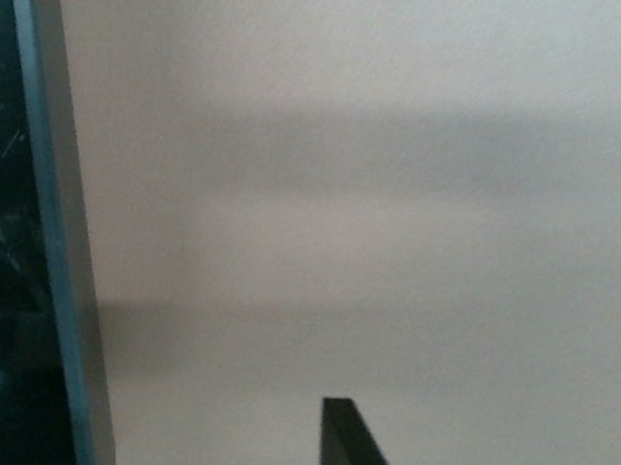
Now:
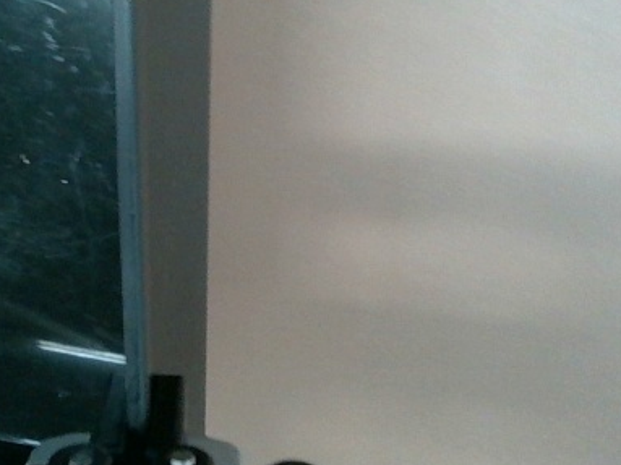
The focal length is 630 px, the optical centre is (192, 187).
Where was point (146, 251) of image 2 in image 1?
moved
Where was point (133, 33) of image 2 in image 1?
moved
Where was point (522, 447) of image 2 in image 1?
[307, 367]
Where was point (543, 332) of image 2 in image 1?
[309, 227]
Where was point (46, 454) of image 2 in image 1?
on the gripper
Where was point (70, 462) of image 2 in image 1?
on the gripper
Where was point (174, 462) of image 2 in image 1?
on the gripper
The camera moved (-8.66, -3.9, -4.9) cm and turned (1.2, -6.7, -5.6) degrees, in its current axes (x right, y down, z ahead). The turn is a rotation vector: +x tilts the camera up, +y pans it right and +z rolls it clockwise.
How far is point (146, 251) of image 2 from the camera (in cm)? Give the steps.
Same point in image 1: it moved, so can't triangulate
Depth ≈ 12.3 cm
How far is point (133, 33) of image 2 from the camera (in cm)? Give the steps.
Same point in image 1: it moved, so can't triangulate
Depth ≈ 10.8 cm
